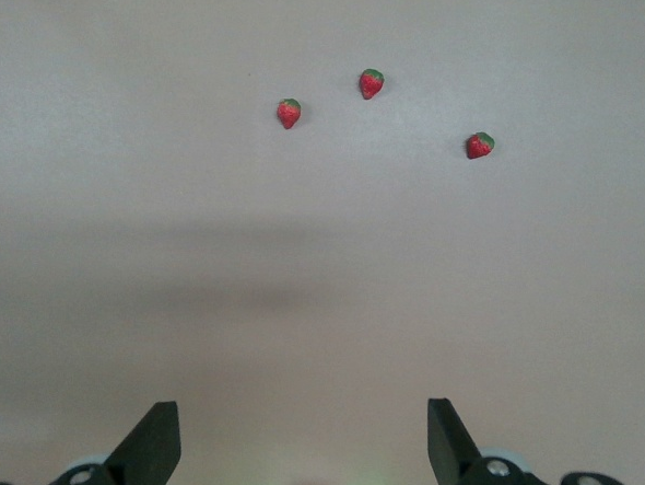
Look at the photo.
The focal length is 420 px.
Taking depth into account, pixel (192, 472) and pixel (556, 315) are 64.5 centimetres apart.
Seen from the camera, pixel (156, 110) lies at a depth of 60.6 centimetres.
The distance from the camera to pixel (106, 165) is 62.3 centimetres.
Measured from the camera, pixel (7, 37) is 59.7 centimetres away.
